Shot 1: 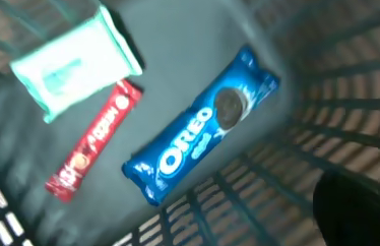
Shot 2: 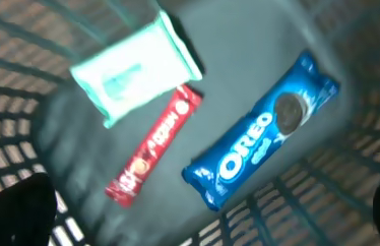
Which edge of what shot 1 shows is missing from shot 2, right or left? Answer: right
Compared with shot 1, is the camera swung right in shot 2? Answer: no
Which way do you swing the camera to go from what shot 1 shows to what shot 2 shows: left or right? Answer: left
